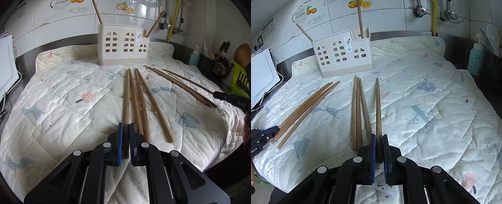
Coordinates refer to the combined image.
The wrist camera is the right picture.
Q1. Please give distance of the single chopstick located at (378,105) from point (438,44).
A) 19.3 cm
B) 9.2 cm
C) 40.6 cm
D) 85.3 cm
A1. C

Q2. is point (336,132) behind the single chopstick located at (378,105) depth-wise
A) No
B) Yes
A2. A

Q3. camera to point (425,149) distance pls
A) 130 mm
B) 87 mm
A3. A

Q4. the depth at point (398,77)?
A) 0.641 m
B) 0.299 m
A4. B

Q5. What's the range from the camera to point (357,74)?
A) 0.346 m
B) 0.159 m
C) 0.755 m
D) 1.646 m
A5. A

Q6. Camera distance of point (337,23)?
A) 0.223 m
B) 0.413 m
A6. B

